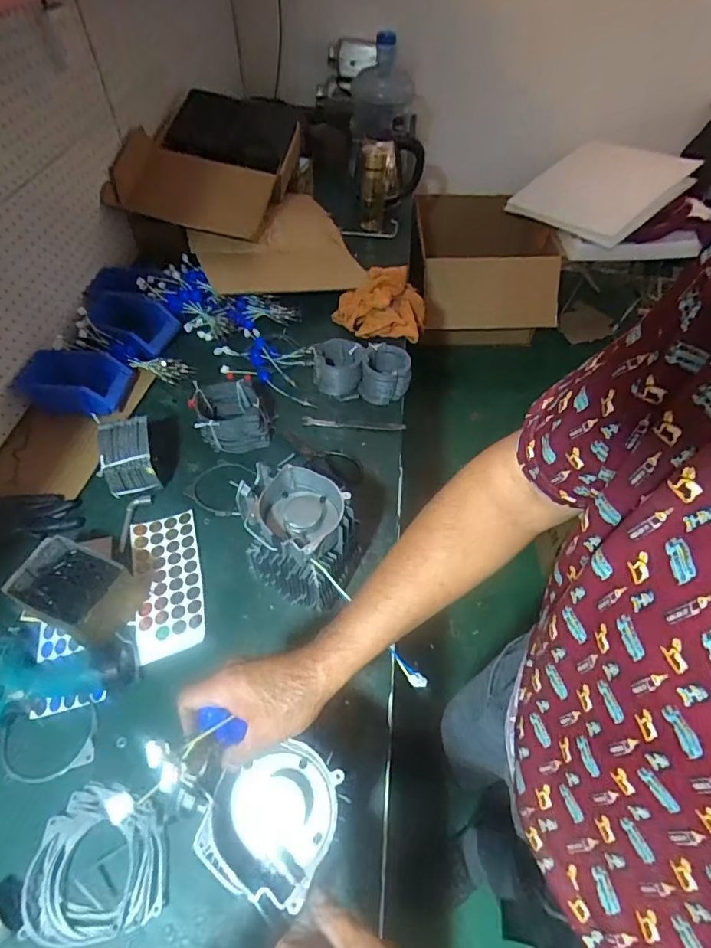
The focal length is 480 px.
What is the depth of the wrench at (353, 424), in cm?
98.6
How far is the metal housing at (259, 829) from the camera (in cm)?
43.7
